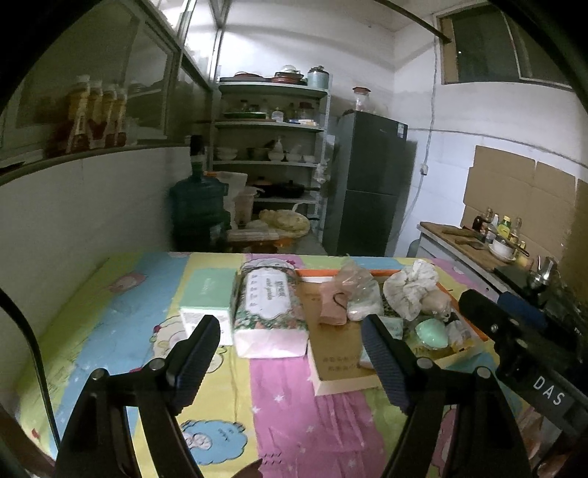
Query: What distance separates the floral tissue pack at (x=268, y=310) from the mint-green box at (x=205, y=294)? A rough figure will do. Write numbers in words.
Result: Seventy-nine millimetres
Query: So how far away from us is the dark fridge at (x=369, y=184) in this picture? A rough figure will do. Write numbers in words.
Result: One thousand eight hundred sixty-two millimetres
Query: depth from camera for the mint-green box at (x=205, y=294)
A rough figure will do. Write numbers in words.
Result: Two hundred fifty-seven millimetres
